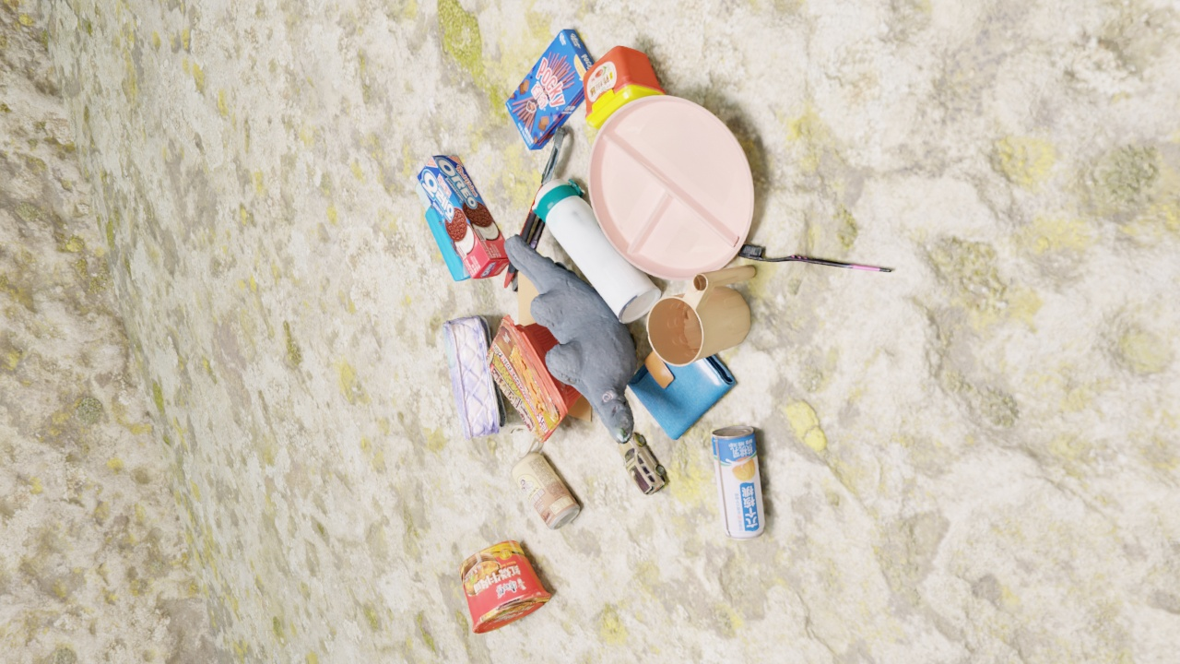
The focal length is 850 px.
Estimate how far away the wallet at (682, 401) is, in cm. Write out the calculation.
Edges: (653, 417), (717, 356)
True size ~ 11.6 cm
Apparent size = sqrt((717 - 653)**2 + (417 - 356)**2) = 88 px
Depth = focal length * true size / apparent size = 850 * 11.6 / 88 = 112.0 cm
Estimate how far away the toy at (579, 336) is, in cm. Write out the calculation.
Edges: (508, 237), (624, 442)
True size ~ 31.5 cm
Apparent size = sqrt((624 - 508)**2 + (442 - 237)**2) = 236 px
Depth = focal length * true size / apparent size = 850 * 31.5 / 236 = 113.5 cm
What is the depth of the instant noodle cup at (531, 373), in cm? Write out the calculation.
Edges: (501, 319), (566, 416)
True size ~ 16.7 cm
Apparent size = sqrt((566 - 501)**2 + (416 - 319)**2) = 117 px
Depth = focal length * true size / apparent size = 850 * 16.7 / 117 = 121.3 cm
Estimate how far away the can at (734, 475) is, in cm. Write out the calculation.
Edges: (733, 425), (744, 538)
True size ~ 14.2 cm
Apparent size = sqrt((744 - 733)**2 + (538 - 425)**2) = 114 px
Depth = focal length * true size / apparent size = 850 * 14.2 / 114 = 105.9 cm
